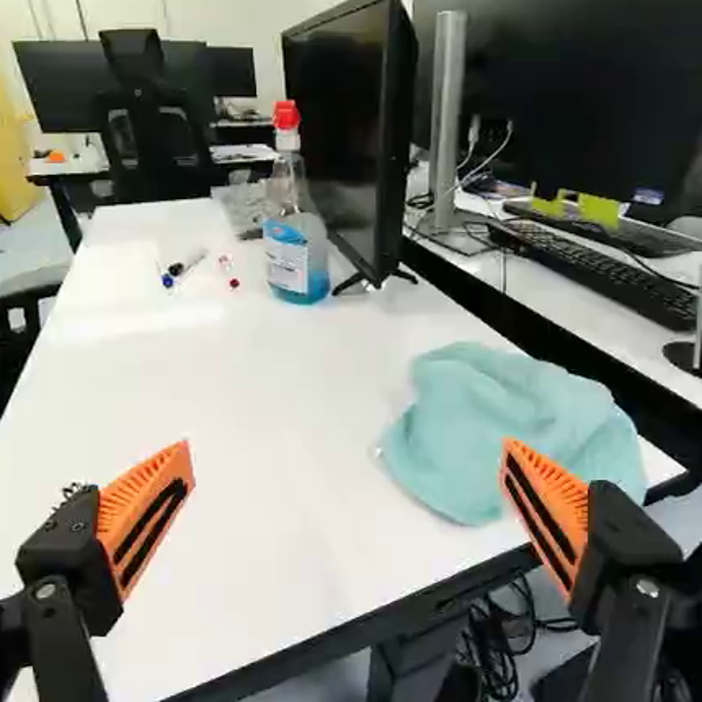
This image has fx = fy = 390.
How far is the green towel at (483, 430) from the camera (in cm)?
35.8
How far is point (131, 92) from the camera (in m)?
1.234
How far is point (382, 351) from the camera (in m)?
0.508
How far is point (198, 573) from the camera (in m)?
0.272
